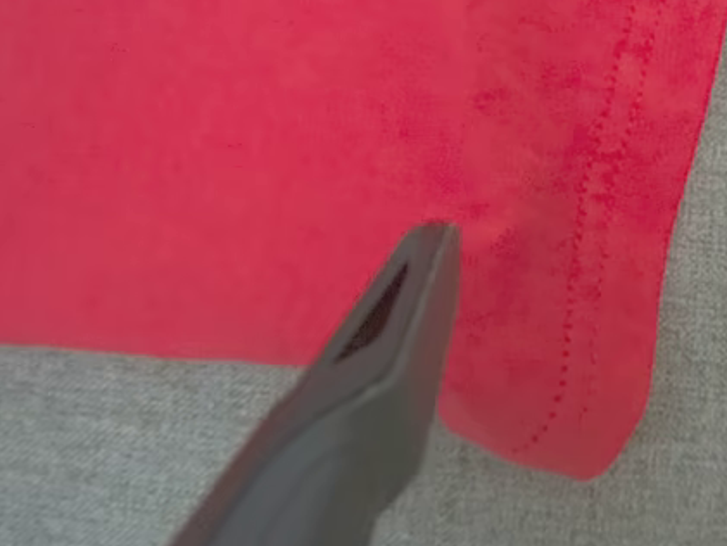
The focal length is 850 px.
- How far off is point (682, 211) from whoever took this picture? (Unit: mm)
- About 136 mm
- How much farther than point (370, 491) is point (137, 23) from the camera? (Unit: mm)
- About 73 mm
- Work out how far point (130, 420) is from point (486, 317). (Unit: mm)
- About 60 mm
